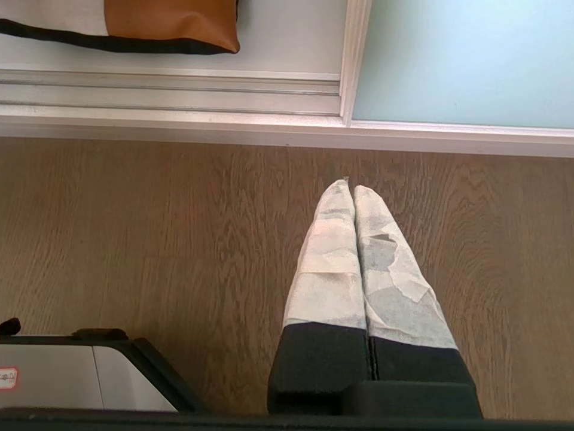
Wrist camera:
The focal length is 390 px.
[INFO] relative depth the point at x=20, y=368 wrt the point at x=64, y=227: -31.7 centimetres.
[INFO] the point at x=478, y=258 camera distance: 69.1 centimetres.
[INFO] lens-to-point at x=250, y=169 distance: 76.2 centimetres.
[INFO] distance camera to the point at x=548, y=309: 66.4 centimetres.
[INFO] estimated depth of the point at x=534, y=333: 65.7 centimetres.
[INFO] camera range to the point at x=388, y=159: 74.6 centimetres.
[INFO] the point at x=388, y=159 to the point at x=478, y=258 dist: 25.2 centimetres.
